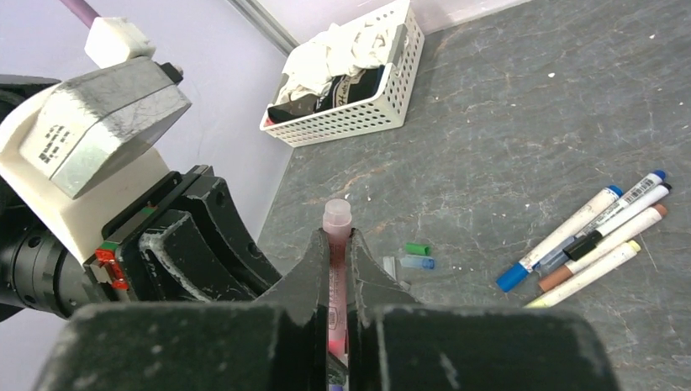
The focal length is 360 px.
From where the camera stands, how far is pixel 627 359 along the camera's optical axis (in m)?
0.290

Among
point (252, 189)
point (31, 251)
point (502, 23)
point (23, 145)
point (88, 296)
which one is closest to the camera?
point (23, 145)

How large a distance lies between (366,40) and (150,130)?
1.726 ft

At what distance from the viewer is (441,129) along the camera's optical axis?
521 millimetres

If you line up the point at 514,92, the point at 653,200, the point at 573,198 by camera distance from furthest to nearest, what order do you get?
the point at 514,92
the point at 573,198
the point at 653,200

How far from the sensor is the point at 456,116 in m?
0.515

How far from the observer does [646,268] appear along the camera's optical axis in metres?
0.308

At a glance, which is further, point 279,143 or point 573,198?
point 279,143

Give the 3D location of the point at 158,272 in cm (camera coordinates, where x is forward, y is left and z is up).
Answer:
(14.5, 7.5, -3.1)

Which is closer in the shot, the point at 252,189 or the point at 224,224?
the point at 224,224

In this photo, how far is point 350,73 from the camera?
60.3cm

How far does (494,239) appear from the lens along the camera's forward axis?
0.402m

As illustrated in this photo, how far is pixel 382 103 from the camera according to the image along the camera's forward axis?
0.525 metres

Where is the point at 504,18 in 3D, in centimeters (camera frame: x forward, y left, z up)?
(54.2, -23.9, 26.6)

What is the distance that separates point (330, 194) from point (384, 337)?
57.7cm

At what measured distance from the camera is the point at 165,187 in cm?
17.1

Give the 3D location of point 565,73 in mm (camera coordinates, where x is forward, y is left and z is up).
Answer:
(439, -267, 148)

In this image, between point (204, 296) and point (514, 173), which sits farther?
point (514, 173)

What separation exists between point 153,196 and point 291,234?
18.46 inches

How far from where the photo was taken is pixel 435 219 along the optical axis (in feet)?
1.512

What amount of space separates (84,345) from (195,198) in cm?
13.8

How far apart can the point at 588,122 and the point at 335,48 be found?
0.397 metres

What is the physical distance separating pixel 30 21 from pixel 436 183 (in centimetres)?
60.2
